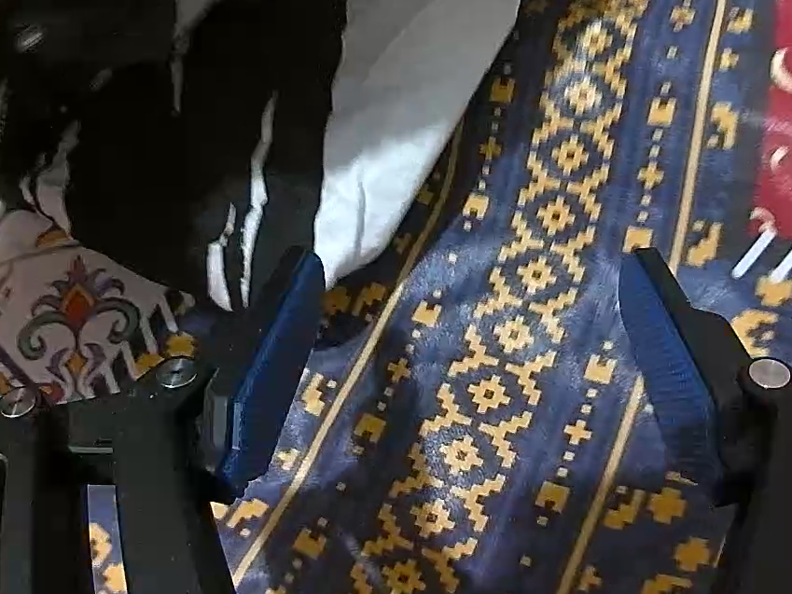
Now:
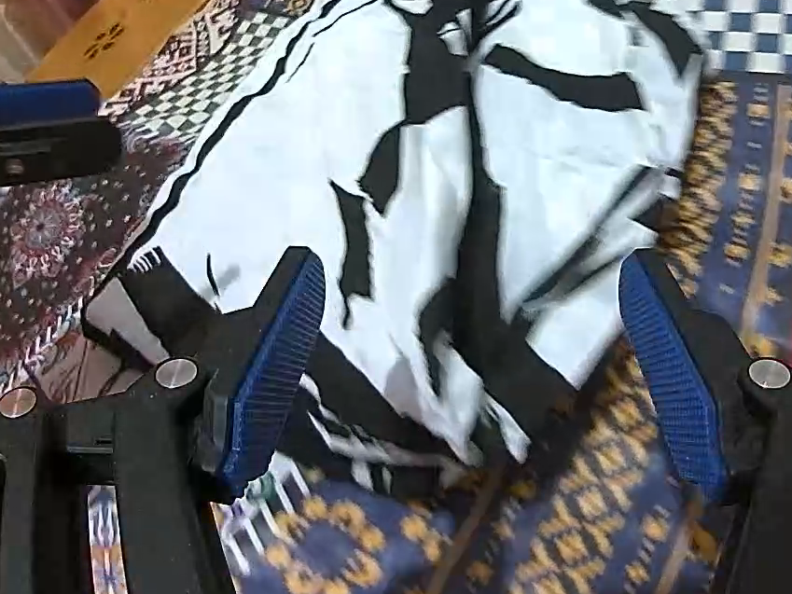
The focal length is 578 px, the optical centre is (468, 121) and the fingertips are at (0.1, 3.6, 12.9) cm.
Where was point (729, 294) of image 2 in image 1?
[677, 60]
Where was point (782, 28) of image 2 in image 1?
out of view
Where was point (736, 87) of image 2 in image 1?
out of view
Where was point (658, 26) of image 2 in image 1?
out of view
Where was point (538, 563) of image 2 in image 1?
[446, 417]
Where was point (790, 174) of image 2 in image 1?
out of view
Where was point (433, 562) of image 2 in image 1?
[312, 415]
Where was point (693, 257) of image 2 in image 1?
[629, 22]
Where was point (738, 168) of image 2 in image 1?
out of view
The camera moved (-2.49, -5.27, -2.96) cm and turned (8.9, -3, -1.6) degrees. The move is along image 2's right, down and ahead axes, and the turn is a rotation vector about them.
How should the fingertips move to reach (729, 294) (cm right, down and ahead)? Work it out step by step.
In image 1: (677, 60)
Lens distortion: too large to triangulate
Depth ≈ 18.5 cm
Right of the camera ≈ 9.4 cm
Down from the camera ≈ 6.2 cm
Offset = (right, down, depth) - fingertips = (9.4, 6.2, 18.5) - (0.1, 3.6, 12.9) = (9.3, 2.6, 5.6) cm
Between the fingers? no
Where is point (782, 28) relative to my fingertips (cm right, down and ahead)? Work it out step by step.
In image 1: out of view, so can't triangulate
Depth ≈ 25.7 cm
Right of the camera ≈ 15.8 cm
Down from the camera ≈ -4.7 cm
Offset = (right, down, depth) - fingertips = (15.8, -4.7, 25.7) - (0.1, 3.6, 12.9) = (15.7, -8.3, 12.8) cm
Between the fingers? no
